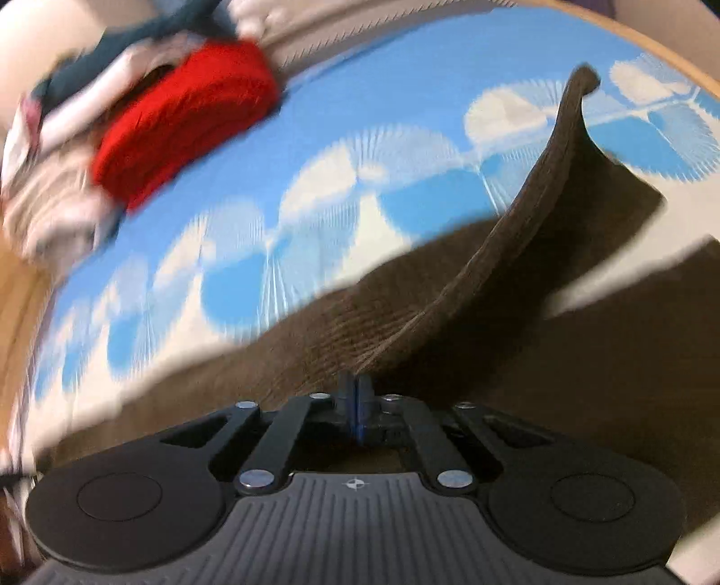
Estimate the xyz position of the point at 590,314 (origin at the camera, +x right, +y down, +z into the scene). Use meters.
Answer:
(0.182, 0.009, 0.218)

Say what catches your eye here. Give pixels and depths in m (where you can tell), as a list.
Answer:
- red garment [184,117]: 0.654 m
- pants [405,328]

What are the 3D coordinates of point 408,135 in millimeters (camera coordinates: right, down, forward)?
(77, -261, 472)

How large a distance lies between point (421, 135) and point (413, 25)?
2.326 feet

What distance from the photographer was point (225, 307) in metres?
0.439

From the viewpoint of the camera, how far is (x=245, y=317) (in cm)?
41.3

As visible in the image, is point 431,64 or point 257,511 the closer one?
point 257,511

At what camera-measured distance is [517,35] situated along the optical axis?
535 millimetres

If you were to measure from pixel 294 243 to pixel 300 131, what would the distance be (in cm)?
33.2

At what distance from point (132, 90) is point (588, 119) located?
1.051 metres

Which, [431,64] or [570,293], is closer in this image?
[570,293]

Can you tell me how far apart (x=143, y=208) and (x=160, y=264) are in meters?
0.402

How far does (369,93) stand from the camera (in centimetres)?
60.5

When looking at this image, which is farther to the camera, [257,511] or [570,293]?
[570,293]

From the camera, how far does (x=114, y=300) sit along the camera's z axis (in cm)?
62.8

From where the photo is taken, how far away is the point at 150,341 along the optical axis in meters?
0.483

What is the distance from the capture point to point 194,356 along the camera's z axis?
41.7 centimetres

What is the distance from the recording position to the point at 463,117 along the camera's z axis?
44.8cm
